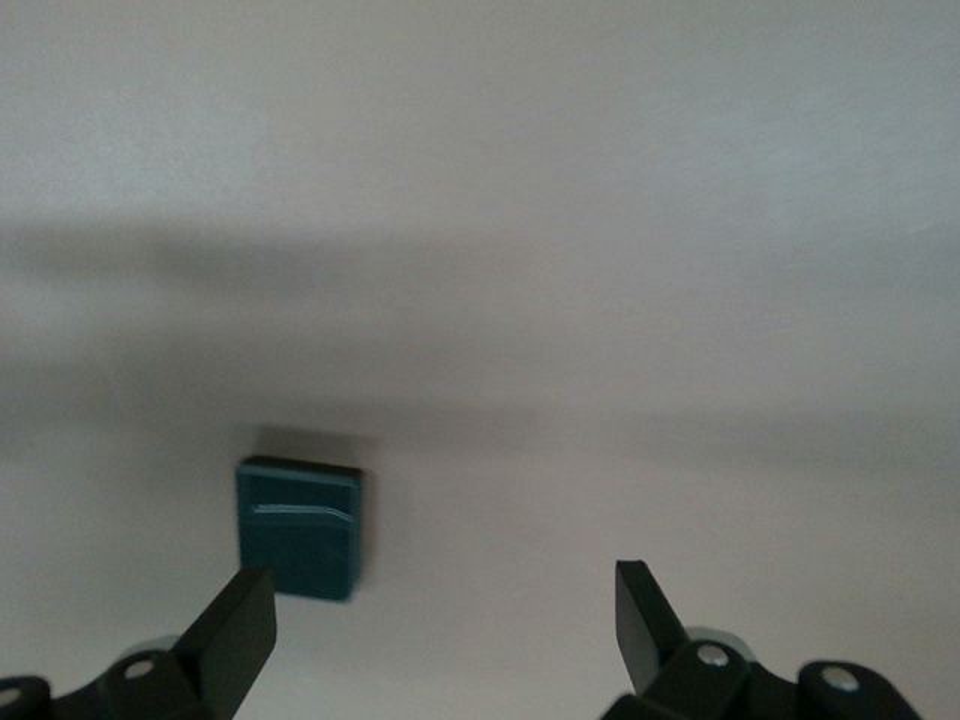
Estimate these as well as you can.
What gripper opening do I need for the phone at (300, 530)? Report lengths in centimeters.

Best guess: 7.3 centimeters.

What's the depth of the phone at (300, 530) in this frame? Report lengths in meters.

It's roughly 0.334 meters from the lens.

